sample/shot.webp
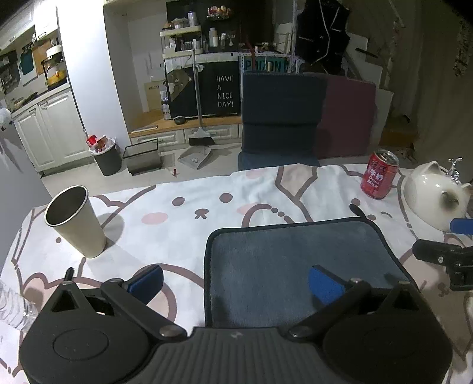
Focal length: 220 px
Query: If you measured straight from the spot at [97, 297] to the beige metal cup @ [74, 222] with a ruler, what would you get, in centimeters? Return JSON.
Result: {"estimate_cm": 23.3}
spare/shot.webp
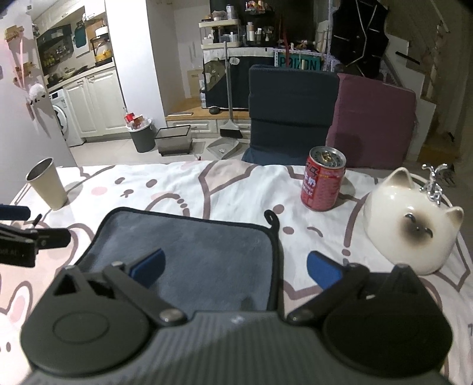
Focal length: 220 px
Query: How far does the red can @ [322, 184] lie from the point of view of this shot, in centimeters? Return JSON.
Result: {"estimate_cm": 31.1}
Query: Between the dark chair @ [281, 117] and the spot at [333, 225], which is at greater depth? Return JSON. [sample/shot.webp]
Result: {"estimate": "dark chair @ [281, 117]"}
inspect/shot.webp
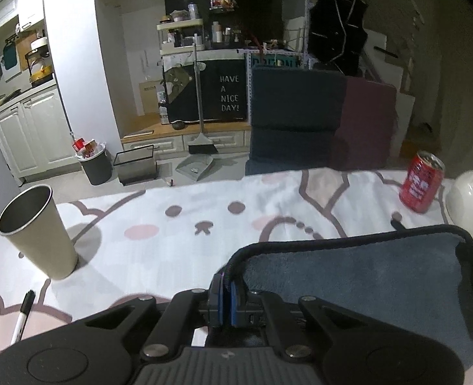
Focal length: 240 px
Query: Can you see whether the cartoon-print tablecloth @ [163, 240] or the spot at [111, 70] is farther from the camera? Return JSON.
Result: {"estimate": "spot at [111, 70]"}
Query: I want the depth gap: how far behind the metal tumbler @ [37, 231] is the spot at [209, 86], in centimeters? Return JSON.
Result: {"estimate_cm": 148.6}
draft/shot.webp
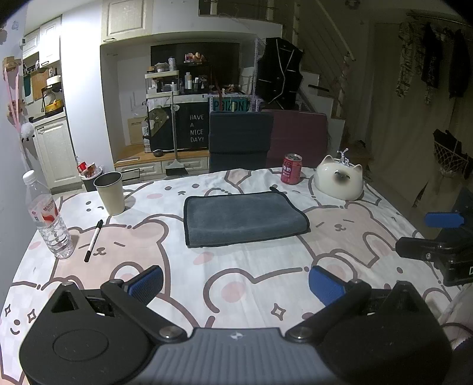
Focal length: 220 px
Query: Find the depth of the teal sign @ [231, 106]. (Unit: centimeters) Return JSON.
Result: {"estimate_cm": 193.7}
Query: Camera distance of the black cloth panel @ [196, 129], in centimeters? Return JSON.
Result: {"estimate_cm": 205.8}
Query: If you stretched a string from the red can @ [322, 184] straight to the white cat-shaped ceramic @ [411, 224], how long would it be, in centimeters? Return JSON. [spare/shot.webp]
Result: {"estimate_cm": 14.7}
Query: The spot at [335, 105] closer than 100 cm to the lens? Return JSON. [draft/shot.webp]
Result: {"estimate": false}
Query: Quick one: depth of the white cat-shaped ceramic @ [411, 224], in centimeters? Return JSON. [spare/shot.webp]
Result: {"estimate_cm": 22.1}
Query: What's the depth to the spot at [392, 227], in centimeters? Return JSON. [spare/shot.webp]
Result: {"estimate_cm": 24.6}
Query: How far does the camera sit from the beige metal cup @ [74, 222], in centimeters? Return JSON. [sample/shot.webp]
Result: {"estimate_cm": 24.6}
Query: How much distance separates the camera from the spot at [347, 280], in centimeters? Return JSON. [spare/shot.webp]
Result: {"estimate_cm": 7.4}
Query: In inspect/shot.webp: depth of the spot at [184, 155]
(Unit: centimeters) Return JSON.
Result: {"estimate_cm": 190.1}
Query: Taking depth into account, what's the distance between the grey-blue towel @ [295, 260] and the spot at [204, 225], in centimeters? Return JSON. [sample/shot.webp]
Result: {"estimate_cm": 15.5}
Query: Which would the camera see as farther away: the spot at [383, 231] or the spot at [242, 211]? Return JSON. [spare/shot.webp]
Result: {"estimate": "spot at [242, 211]"}
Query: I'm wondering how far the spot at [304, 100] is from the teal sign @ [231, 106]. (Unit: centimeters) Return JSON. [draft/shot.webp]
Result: {"estimate_cm": 78.1}
